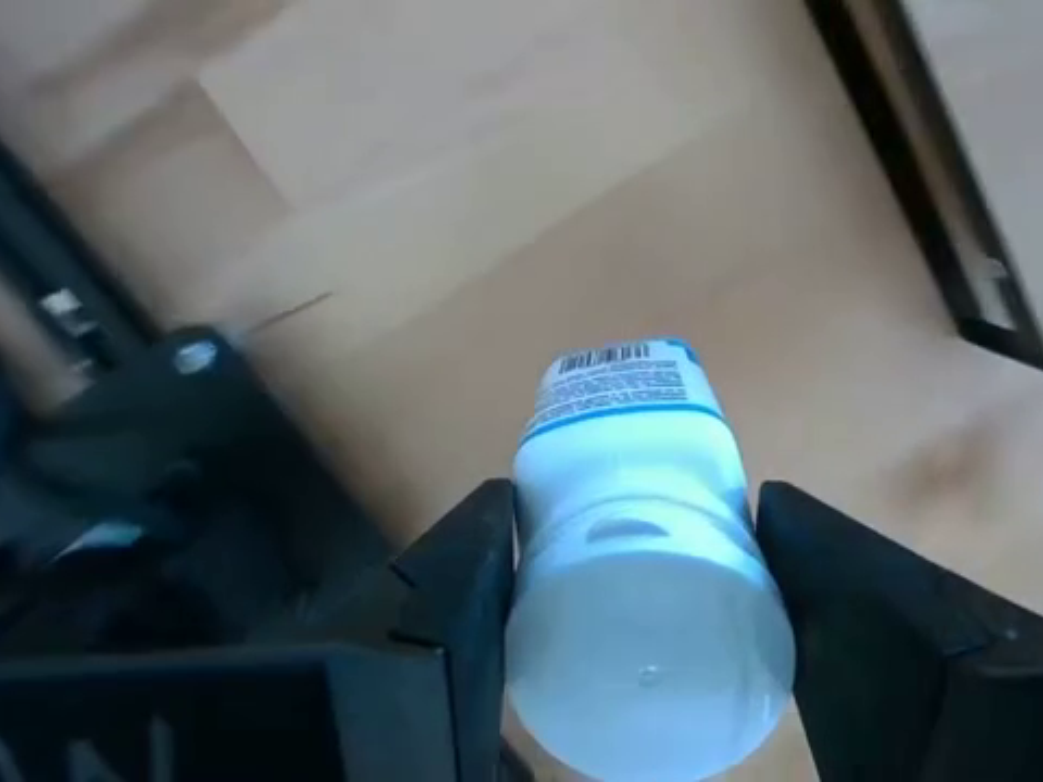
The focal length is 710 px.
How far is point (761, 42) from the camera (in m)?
0.219
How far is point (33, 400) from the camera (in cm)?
23.7
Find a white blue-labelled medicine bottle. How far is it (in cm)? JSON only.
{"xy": [633, 576], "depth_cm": 8.6}
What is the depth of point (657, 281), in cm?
24.2
